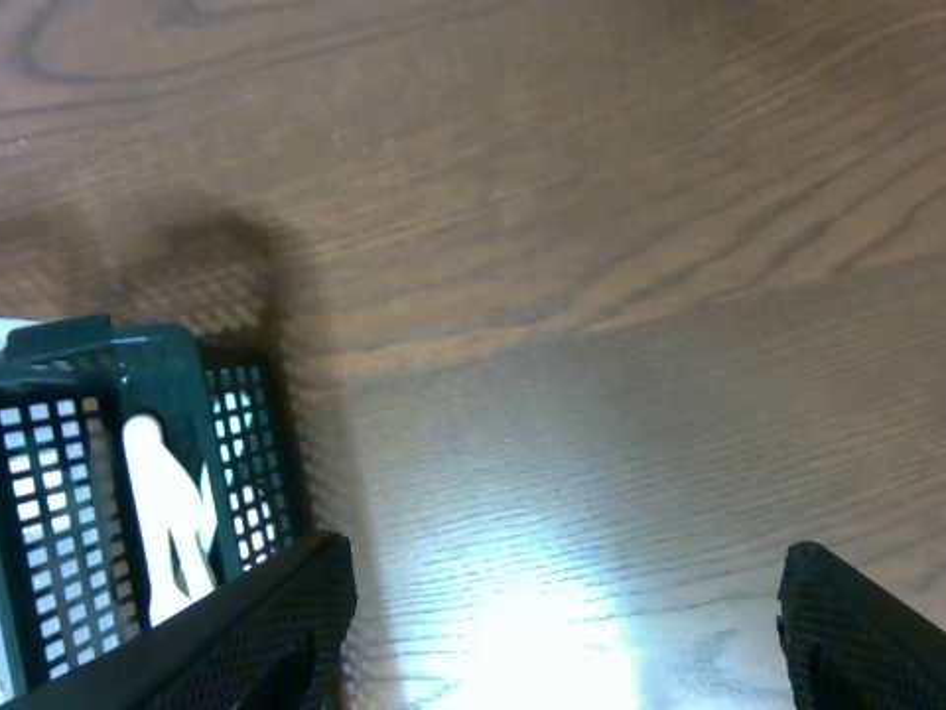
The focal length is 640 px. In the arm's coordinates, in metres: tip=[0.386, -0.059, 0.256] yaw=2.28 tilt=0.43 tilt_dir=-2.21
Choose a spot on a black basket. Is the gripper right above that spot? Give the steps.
Black basket: pixel (62, 446)
Spot straight below the gripper: (611, 409)
Error right in the picture ≈ -0.303 m
Error up in the picture ≈ -0.023 m
Picture right, in the arm's axes = (cos(yaw), sin(yaw)) = (cos(2.28), sin(2.28)) = (-0.651, 0.759)
Picture up, in the arm's axes = (-sin(yaw), cos(yaw)) = (-0.759, -0.651)
Move = error right × picture right + error up × picture up = -0.303 × (-0.651, 0.759) + (-0.023) × (-0.759, -0.651) = (0.215, -0.215) m
New position = tip + move = (0.386, -0.059) + (0.215, -0.215) = (0.601, -0.274) m
Distance to move = √(0.215² + (-0.215)²) = 0.304 m
Lined up (within 0.02 m)? 0.304 ≥ 0.02, so no
